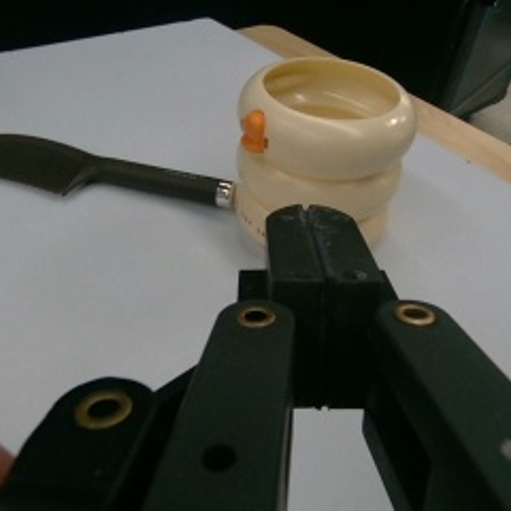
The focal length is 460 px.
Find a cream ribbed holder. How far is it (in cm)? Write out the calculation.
Position in the image: (314, 165)
Opposite edges: (240, 148), (406, 152)
Span in pixels = √((406 − 240)² + (152 − 148)²) = 166 px
True span ≈ 9.0 cm
Depth = focal length × true span ÷ span in pixels = 460 × 9.0 ÷ 166 = 24.9 cm
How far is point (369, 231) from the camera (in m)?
0.288
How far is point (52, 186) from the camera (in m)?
0.322
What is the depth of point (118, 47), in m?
0.514
